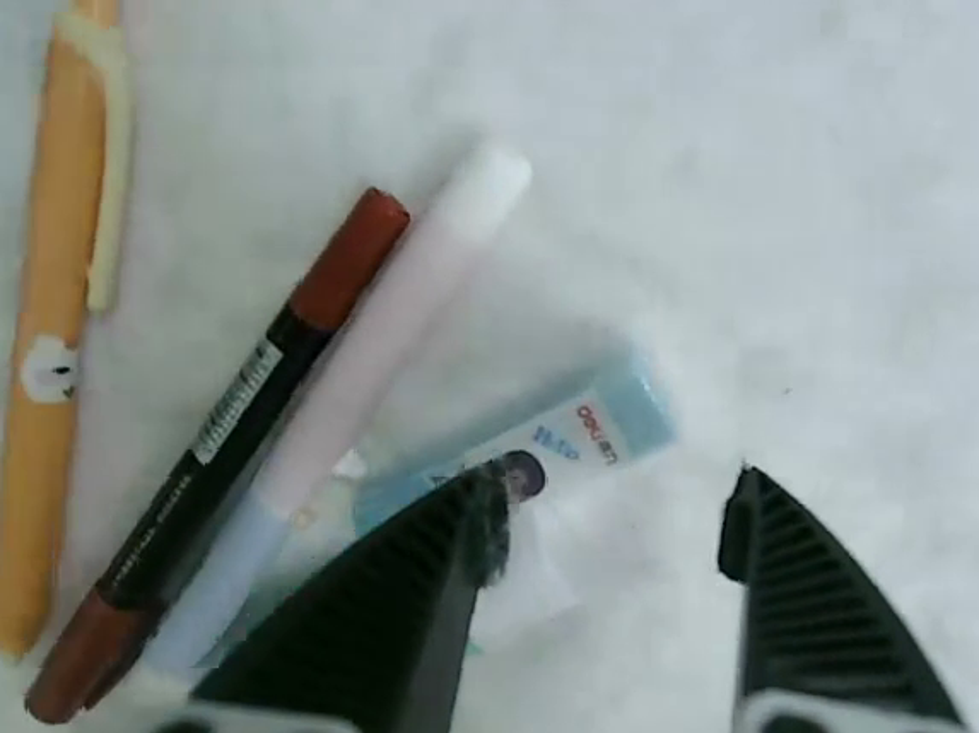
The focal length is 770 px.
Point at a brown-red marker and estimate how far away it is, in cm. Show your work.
Location: (241, 446)
Edge pixels: (193, 443), (251, 482)
Apparent span = √((251 - 193)² + (482 - 443)²) = 70 px
True span ≈ 1.6 cm
Depth = focal length · true span / apparent span = 770 · 1.6 / 70 = 17.6 cm
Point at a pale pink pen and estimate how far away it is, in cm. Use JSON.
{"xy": [376, 345], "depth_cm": 15.6}
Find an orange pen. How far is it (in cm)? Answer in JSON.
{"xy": [60, 310], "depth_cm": 15.8}
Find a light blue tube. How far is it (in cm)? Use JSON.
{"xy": [549, 446], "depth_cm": 15.9}
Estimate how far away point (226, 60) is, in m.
0.148
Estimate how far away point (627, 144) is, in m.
0.145
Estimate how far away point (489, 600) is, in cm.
17.3
